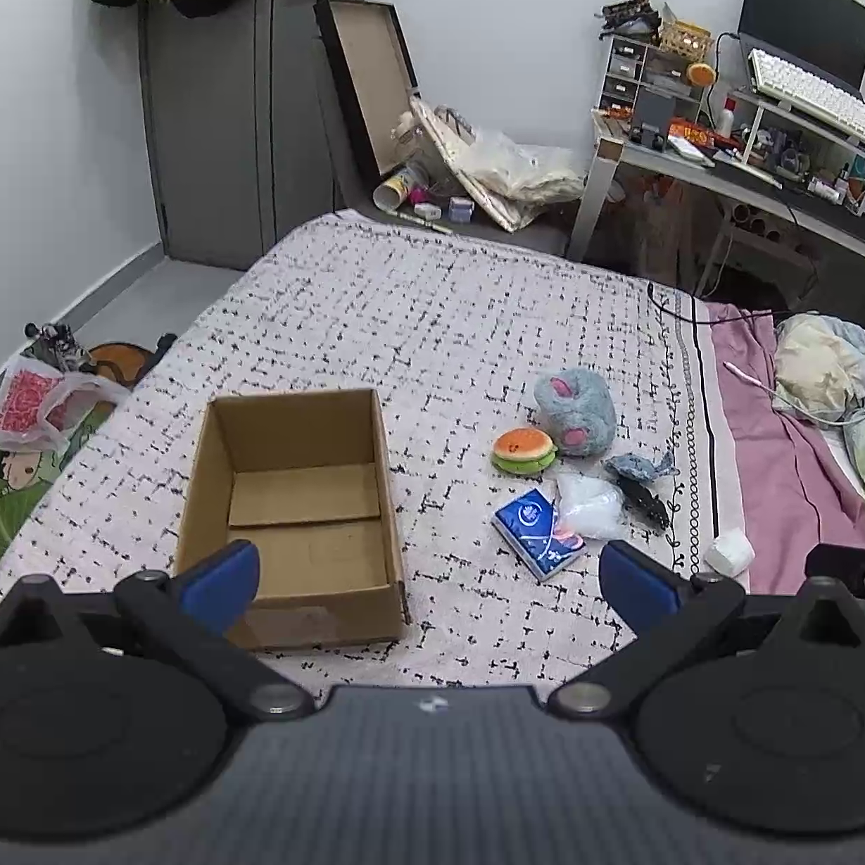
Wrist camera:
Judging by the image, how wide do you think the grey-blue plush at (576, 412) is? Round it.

Maybe 8 centimeters.

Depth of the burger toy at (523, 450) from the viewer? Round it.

I'd say 48 centimeters.

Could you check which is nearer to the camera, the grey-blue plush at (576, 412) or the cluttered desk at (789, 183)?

The grey-blue plush is the nearer one.

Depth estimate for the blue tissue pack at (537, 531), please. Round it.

Somewhere near 43 centimeters.

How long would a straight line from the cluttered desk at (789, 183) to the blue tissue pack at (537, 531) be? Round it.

About 93 centimeters.

